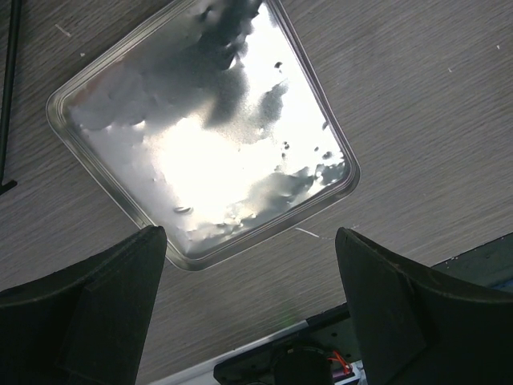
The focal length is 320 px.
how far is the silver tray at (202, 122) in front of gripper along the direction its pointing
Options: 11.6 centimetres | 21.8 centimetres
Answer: 11.6 centimetres
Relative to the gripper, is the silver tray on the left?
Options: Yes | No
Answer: Yes
